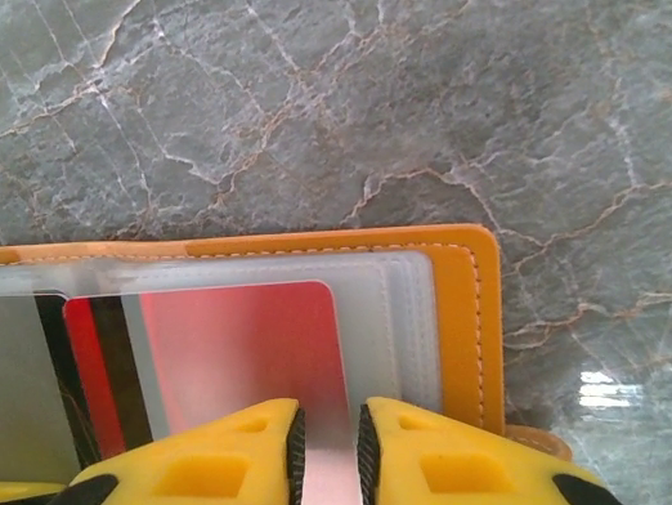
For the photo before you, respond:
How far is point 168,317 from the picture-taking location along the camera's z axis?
10.3 cm

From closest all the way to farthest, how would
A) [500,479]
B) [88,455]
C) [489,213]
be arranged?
[500,479], [489,213], [88,455]

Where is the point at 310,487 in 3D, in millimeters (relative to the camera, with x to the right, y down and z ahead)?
(-5, 49, 107)

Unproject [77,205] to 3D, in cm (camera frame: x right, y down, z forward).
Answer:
(-5.6, -1.0, 10.8)

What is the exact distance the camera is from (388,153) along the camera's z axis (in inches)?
3.57

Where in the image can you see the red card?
(251, 338)

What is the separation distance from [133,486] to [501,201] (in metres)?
0.071

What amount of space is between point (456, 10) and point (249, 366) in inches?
2.98

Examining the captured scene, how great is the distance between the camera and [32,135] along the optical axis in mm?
106

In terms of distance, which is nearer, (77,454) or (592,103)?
(592,103)

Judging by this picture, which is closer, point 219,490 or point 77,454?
point 219,490

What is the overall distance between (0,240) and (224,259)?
58mm

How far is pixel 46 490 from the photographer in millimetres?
117

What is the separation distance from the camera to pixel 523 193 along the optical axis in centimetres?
8.7

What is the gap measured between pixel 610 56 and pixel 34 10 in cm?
10.8

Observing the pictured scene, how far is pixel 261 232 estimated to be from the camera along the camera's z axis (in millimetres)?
100

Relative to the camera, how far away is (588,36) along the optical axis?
7.9 cm

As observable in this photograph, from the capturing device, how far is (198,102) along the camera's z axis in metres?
0.096
